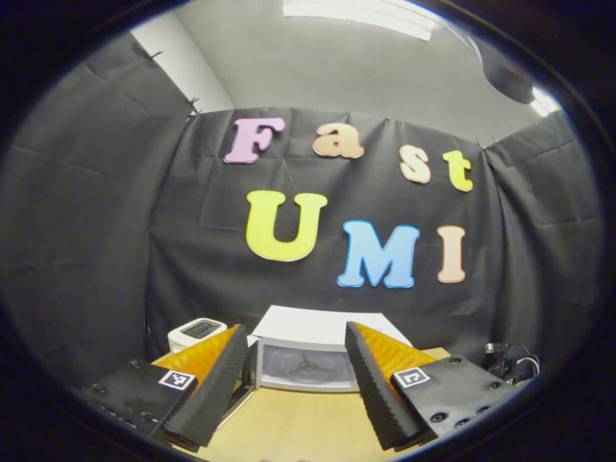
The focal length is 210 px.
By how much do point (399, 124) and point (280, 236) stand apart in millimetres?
932

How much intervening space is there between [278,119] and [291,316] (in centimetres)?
108.2

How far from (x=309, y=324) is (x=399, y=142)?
101.8 cm

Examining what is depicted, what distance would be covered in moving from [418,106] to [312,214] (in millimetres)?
2099

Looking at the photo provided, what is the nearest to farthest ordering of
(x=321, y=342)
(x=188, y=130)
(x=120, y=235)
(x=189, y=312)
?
(x=321, y=342) → (x=120, y=235) → (x=189, y=312) → (x=188, y=130)

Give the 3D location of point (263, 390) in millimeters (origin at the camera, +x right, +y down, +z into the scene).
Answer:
(-135, 600, 470)

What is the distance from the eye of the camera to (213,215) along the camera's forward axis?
853 mm

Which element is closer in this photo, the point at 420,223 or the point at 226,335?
the point at 226,335

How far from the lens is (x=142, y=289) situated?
0.70m

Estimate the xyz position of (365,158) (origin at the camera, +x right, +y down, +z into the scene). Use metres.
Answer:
(0.281, -0.395, 0.911)

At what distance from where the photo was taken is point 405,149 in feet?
2.88

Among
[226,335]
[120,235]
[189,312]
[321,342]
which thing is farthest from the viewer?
[189,312]

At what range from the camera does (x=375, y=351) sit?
10.1 cm

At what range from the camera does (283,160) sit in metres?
0.93

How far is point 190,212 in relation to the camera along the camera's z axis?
844 millimetres

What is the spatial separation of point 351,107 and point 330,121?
4.822 feet

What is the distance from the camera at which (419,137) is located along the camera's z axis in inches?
34.46

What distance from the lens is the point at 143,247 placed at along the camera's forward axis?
732 mm

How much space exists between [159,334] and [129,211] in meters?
0.74

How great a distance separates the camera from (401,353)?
0.09 m

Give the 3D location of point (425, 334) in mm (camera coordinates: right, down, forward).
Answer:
(576, 553, 745)

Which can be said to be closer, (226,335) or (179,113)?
(226,335)
